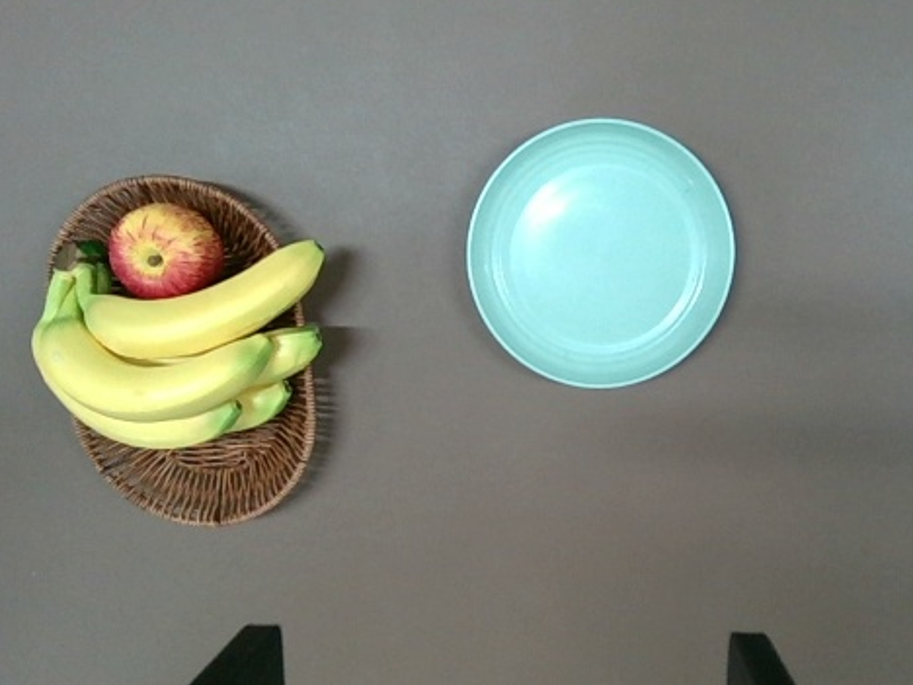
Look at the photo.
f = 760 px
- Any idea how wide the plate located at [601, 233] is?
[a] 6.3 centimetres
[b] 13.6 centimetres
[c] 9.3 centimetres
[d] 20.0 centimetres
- [d] 20.0 centimetres
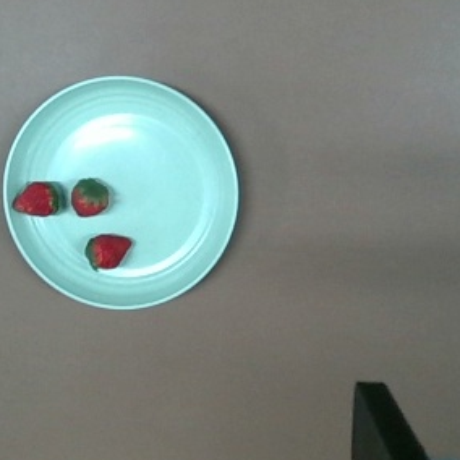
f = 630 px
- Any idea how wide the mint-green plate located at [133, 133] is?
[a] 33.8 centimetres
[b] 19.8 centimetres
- [b] 19.8 centimetres
